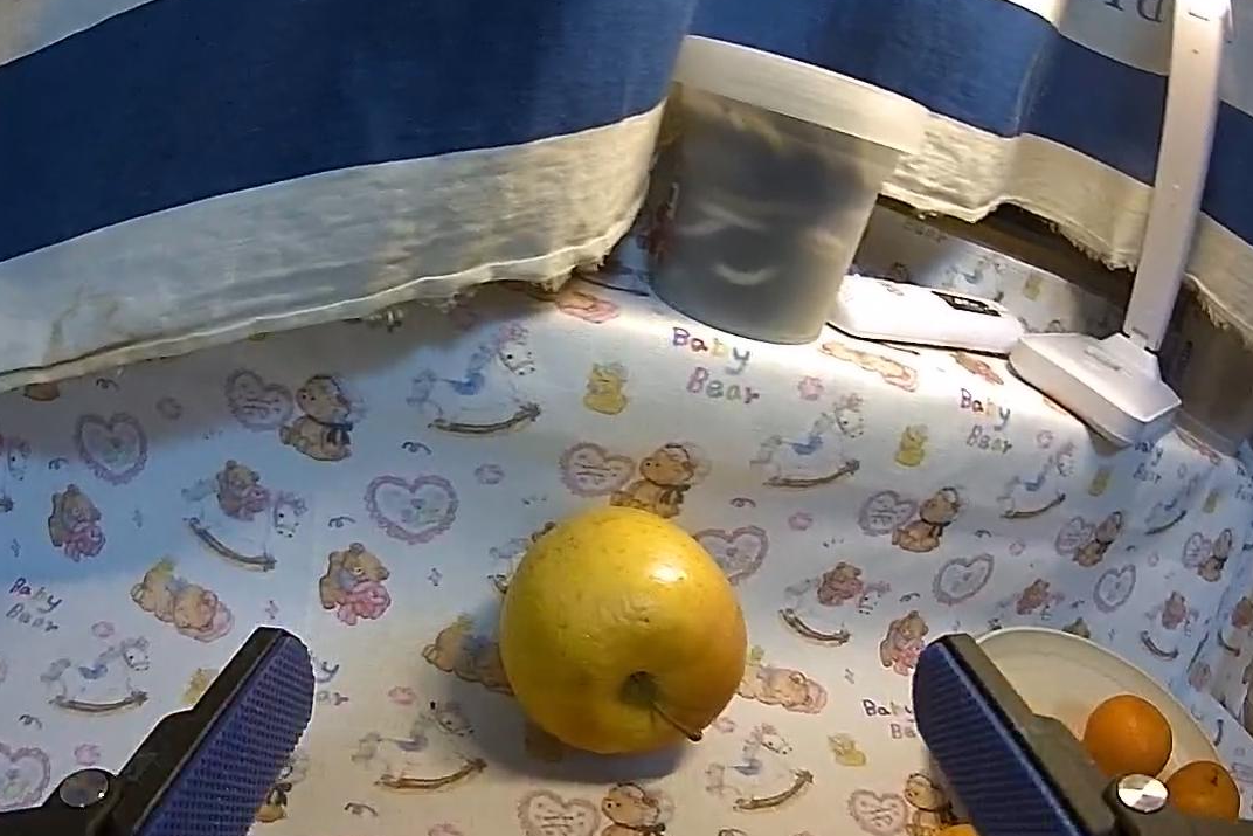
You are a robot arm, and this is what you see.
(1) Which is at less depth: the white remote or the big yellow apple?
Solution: The big yellow apple sits closer.
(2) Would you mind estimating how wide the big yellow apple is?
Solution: I'd put it at 82 mm.
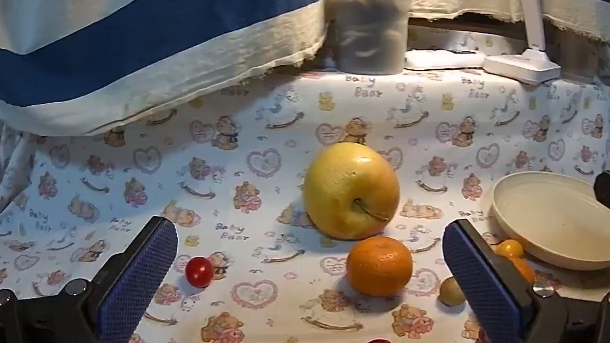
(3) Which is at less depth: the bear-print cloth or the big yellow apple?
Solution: The big yellow apple sits closer.
